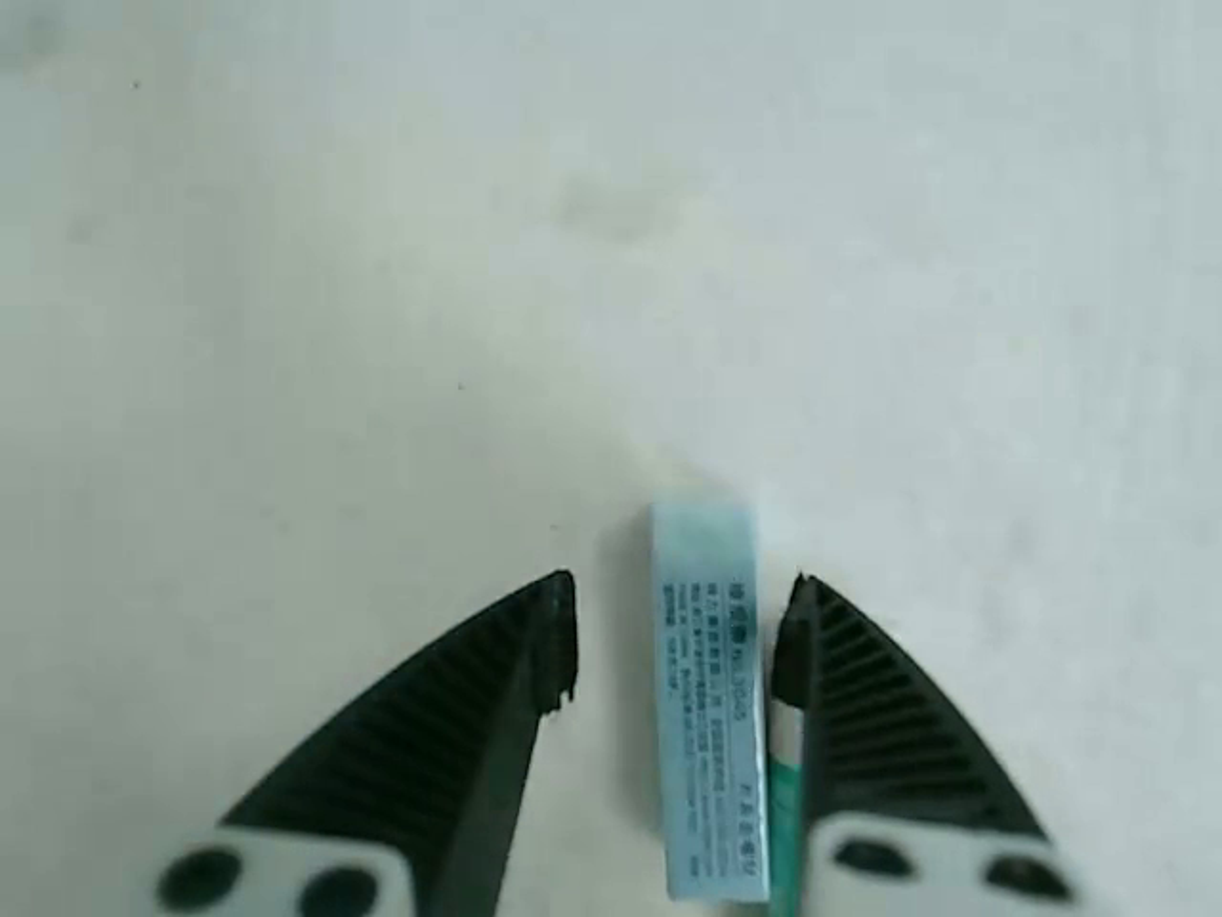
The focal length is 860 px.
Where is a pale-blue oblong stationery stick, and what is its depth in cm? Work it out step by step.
Location: (703, 707)
Edge pixels: (658, 705), (763, 700)
Apparent size = √((763 − 658)² + (705 − 700)²) = 105 px
Actual size ≈ 1.6 cm
Depth = focal length × actual size / apparent size = 860 × 1.6 / 105 = 13.1 cm
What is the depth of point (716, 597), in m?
0.131
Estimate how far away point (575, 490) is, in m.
0.145
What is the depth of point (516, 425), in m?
0.144
